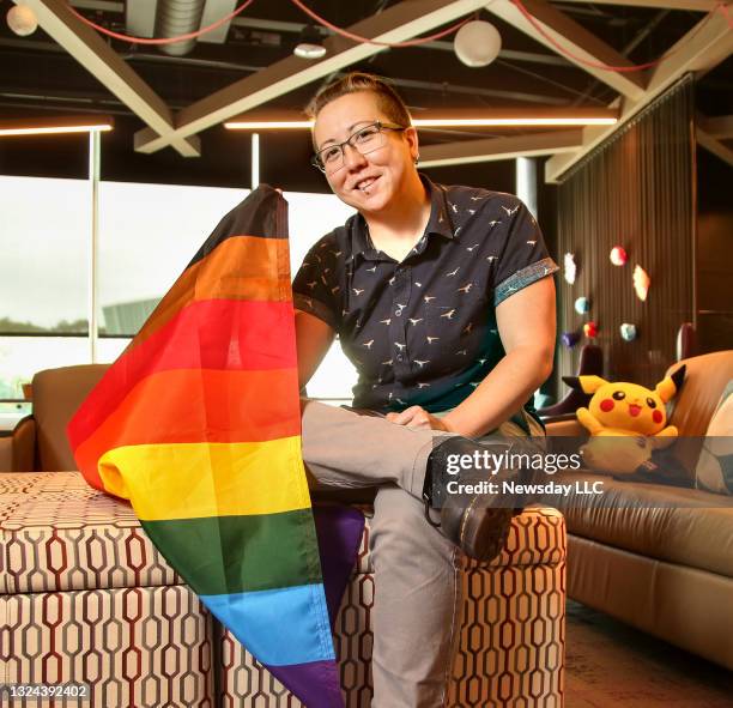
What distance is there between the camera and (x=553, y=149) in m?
8.14

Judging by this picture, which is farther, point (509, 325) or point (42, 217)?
point (42, 217)

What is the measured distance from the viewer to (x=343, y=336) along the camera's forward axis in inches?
72.6

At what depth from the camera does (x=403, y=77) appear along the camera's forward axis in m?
8.00

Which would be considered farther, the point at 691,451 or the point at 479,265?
the point at 691,451

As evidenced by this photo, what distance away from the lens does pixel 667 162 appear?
6586 millimetres

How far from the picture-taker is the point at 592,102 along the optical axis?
8750mm

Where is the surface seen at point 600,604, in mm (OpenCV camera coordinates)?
(722, 772, 2543)

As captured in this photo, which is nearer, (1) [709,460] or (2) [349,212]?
(1) [709,460]

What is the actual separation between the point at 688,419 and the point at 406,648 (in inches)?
82.3

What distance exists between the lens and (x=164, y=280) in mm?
9039

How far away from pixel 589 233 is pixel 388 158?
6879 millimetres

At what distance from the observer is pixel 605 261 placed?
782 centimetres

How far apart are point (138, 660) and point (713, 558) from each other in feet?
4.59

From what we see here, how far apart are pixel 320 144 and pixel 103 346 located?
7504mm

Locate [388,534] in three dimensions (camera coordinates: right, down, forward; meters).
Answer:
(0.03, 0.28, 1.28)

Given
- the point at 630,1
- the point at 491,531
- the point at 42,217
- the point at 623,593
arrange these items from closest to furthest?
1. the point at 491,531
2. the point at 623,593
3. the point at 630,1
4. the point at 42,217

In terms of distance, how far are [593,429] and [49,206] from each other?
7.11 meters

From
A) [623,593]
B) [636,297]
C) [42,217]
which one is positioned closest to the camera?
[623,593]

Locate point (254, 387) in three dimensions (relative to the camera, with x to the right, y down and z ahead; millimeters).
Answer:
(-202, 61, 1490)

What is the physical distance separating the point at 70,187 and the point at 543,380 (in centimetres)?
804

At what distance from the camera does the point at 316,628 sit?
129cm

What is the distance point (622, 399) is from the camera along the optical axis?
3109 mm
